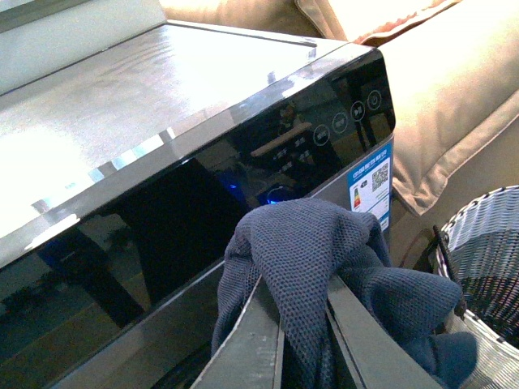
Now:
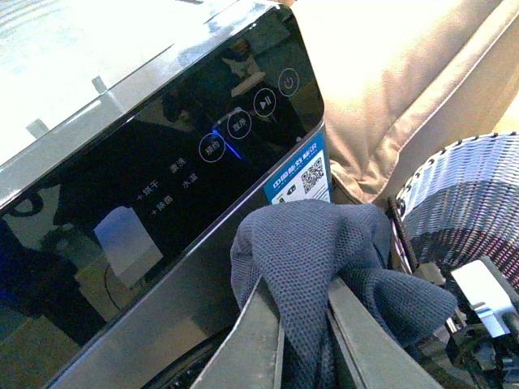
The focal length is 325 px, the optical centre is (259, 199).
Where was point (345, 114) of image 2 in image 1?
[403, 141]
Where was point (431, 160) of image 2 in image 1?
[475, 202]
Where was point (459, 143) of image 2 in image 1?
[502, 189]
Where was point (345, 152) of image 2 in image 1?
[401, 170]
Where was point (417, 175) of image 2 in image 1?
[461, 213]
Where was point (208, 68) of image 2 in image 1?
[326, 81]
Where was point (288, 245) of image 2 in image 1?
moved
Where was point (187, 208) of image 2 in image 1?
[296, 176]
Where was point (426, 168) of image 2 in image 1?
[469, 208]
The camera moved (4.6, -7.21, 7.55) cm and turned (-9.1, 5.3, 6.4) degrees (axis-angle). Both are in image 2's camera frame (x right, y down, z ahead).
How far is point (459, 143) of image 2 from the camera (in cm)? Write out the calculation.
Match in image 1: (502, 189)
Lens distortion: small
Without the rotation = (502, 189) rotated by (9.1, -5.3, -6.4) degrees = (458, 114)
Parallax in y = 114 - 143 = -29 px
Pixels from centre = 114 - 199 = -85 px
Depth = (focal length * move down - pixels from centre * move ahead) / parallax = (325 * (-7.21) - (-85) * 7.55) / (-29) = (-2343.25 - (-641.75)) / (-29) = -1701.5 / (-29) = 58.7 cm
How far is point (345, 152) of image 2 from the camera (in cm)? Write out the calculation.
Match in image 1: (401, 170)
Lens distortion: small
Without the rotation = (401, 170) rotated by (9.1, -5.3, -6.4) degrees = (363, 105)
Parallax in y = 105 - 152 = -47 px
Pixels from centre = 105 - 199 = -94 px
Depth = (focal length * move down - pixels from centre * move ahead) / parallax = (325 * (-7.21) - (-94) * 7.55) / (-47) = (-2343.25 - (-709.7)) / (-47) = -1633.55 / (-47) = 34.8 cm
